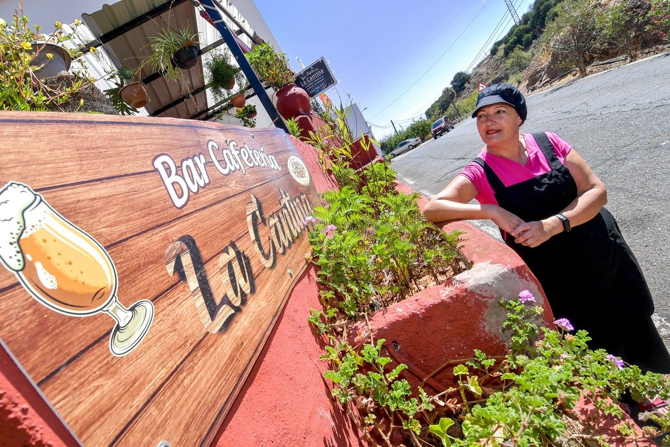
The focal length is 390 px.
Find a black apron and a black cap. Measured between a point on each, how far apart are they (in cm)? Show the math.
Black apron: pixel (576, 254), depth ≈ 159.5 cm
Black cap: pixel (502, 97), depth ≈ 166.9 cm
Difference in the image plane ≈ 72.0 cm
Depth difference = 166.9 − 159.5 = 7.4 cm
Total distance = √(difference in the image plane² + depth difference²) = √(72.0² + 7.4²) = 72.4 cm
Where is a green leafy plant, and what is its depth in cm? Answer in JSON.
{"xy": [167, 51], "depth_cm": 374.4}
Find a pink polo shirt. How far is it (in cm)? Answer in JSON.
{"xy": [512, 167], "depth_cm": 168.2}
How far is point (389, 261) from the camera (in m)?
1.65
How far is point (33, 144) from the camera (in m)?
0.81
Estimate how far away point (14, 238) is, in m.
0.74
